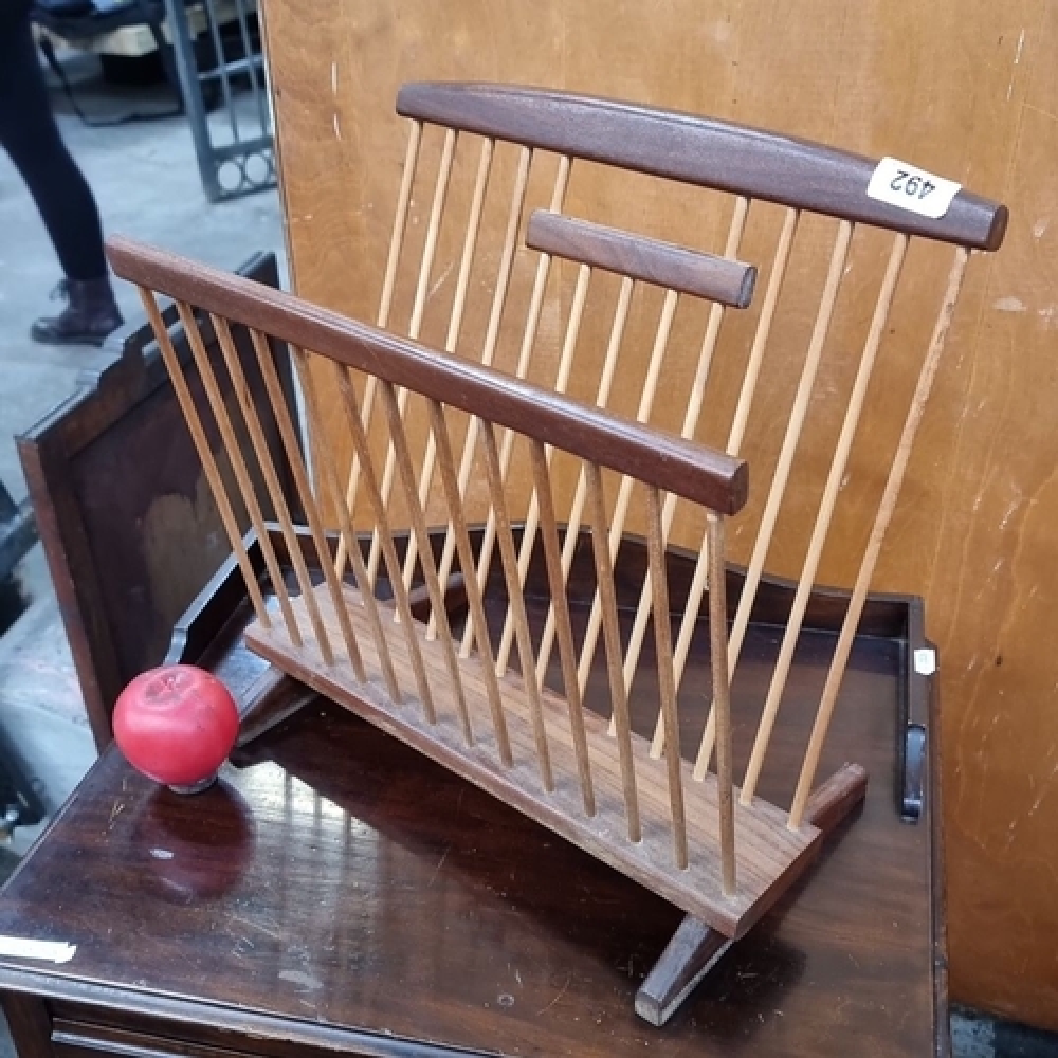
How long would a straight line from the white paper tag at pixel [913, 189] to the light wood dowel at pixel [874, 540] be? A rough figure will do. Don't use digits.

Twenty-one centimetres

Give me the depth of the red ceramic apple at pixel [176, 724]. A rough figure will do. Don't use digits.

One hundred twenty-seven centimetres

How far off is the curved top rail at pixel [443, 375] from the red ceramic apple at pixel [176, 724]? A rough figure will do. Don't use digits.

Thirty-seven centimetres

